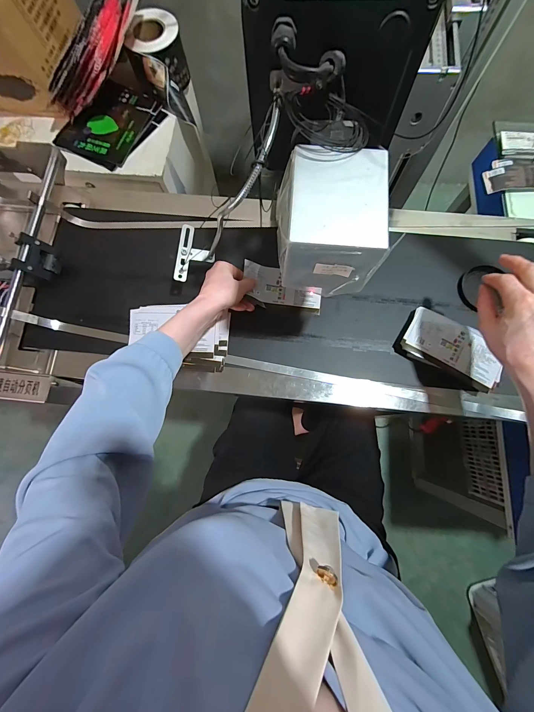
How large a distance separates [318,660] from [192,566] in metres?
0.118

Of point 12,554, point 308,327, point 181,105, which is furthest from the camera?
point 181,105

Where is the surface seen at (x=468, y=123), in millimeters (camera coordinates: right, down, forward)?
(761, -876, 1091)

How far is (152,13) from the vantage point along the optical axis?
73.8cm

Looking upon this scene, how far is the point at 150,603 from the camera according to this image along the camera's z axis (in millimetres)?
217

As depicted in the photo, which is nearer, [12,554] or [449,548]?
[12,554]

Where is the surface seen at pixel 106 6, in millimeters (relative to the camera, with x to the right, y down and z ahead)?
(-373, -813, 673)

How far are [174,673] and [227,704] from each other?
3.9cm

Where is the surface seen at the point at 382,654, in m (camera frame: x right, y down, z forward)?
(0.093, 0.239, 0.232)

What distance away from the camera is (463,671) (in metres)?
0.229

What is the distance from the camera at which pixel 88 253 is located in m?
0.562

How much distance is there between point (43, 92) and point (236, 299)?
0.830 m

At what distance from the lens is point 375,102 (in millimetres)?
323

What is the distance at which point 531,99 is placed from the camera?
97.3cm

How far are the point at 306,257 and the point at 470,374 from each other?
14.49 inches

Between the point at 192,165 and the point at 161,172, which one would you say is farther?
the point at 192,165

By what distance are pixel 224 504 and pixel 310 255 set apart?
0.459 m

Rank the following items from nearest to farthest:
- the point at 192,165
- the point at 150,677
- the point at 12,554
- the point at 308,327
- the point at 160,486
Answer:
the point at 150,677 → the point at 12,554 → the point at 308,327 → the point at 192,165 → the point at 160,486

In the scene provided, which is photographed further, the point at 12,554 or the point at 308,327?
the point at 308,327

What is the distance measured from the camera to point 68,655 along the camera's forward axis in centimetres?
17.4

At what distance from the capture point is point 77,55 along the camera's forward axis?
2.102ft

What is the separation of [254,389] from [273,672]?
1.148 feet

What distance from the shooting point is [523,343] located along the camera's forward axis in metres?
0.345
